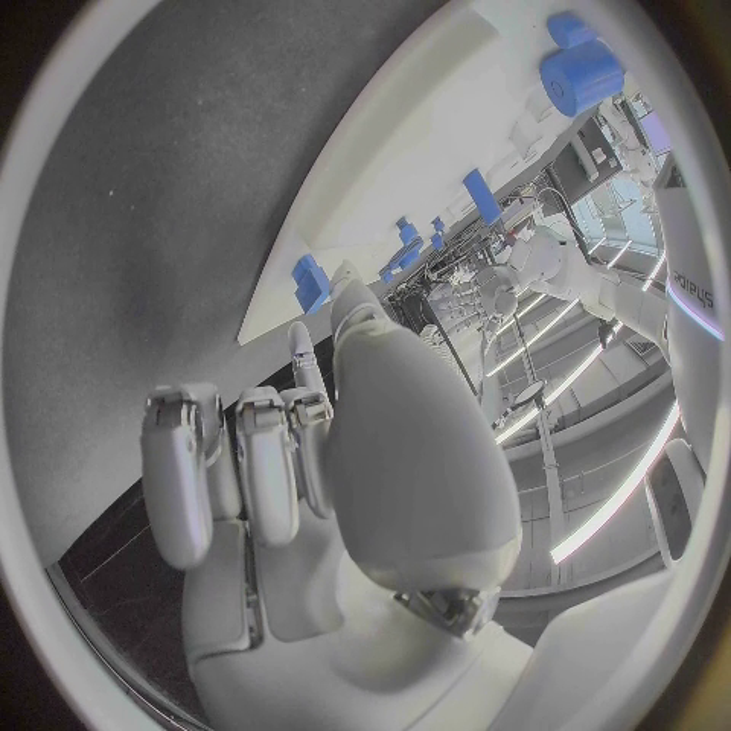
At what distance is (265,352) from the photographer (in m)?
0.28

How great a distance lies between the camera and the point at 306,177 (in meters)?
0.08

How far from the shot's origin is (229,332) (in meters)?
0.15

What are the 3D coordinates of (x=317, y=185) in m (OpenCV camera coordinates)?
(-0.019, -0.066, 0.078)

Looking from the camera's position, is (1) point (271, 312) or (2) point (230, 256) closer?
(2) point (230, 256)

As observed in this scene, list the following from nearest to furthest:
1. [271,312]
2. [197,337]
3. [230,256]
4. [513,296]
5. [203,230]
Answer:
[203,230]
[230,256]
[197,337]
[271,312]
[513,296]

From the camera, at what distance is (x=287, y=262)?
12.0cm

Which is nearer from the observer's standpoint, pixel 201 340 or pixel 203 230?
pixel 203 230

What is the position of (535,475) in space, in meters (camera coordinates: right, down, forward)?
(2.682, 1.337, 2.255)

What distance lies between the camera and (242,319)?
0.495 ft

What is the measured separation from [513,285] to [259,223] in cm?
46.1

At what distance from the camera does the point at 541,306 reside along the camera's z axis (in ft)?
11.79

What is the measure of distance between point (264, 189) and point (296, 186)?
1.7cm

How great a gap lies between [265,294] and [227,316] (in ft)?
0.10

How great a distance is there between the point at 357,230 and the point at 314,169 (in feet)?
0.14

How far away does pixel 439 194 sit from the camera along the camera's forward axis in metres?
0.13

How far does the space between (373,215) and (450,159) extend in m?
0.06

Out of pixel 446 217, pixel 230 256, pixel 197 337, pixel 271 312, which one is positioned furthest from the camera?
pixel 446 217

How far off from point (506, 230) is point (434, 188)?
1015mm

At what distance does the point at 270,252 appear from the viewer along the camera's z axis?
109 millimetres

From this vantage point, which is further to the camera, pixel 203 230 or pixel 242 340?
pixel 242 340

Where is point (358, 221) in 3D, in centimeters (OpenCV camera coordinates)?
(0.0, -6.5, 10.5)

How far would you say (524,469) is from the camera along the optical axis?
2456 millimetres
